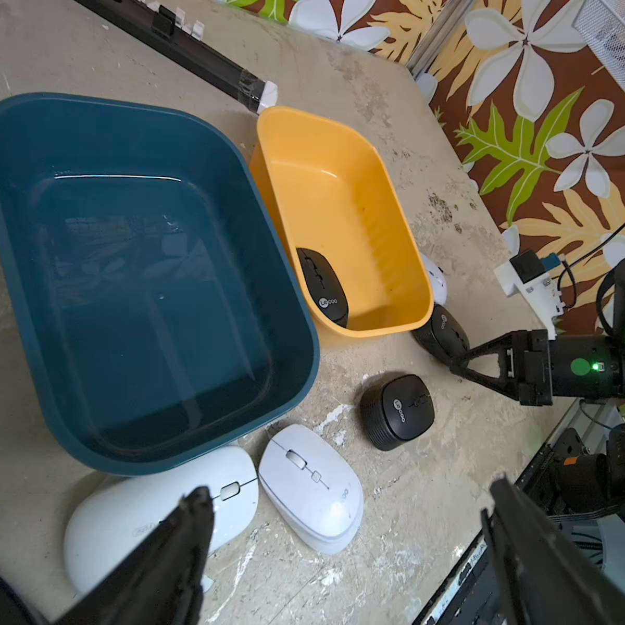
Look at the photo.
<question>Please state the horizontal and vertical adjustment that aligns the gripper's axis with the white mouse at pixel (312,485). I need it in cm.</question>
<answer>left: 3.6, down: 14.5</answer>
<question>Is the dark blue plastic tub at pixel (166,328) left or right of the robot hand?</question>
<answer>left</answer>
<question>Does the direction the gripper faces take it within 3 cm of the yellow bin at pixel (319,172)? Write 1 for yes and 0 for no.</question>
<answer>0</answer>
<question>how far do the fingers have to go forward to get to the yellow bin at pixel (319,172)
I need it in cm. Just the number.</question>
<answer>40.3</answer>
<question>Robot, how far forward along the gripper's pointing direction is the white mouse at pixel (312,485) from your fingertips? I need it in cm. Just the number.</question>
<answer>11.7</answer>
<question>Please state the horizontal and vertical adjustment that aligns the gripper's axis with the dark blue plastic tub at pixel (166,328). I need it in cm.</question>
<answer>left: 15.1, down: 5.0</answer>
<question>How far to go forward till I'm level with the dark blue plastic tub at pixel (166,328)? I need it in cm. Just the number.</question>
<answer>17.5</answer>
